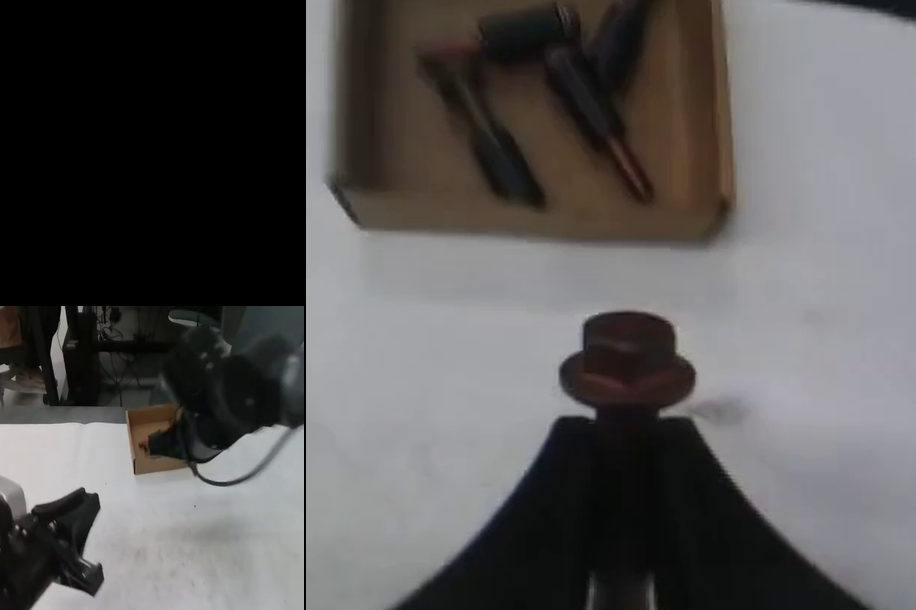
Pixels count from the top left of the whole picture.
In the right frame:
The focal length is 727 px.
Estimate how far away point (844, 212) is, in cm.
34.2
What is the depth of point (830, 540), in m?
0.289
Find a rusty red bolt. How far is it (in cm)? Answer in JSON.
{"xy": [626, 364], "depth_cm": 10.2}
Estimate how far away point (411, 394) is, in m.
0.288
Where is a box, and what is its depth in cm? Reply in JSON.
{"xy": [533, 218], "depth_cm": 29.5}
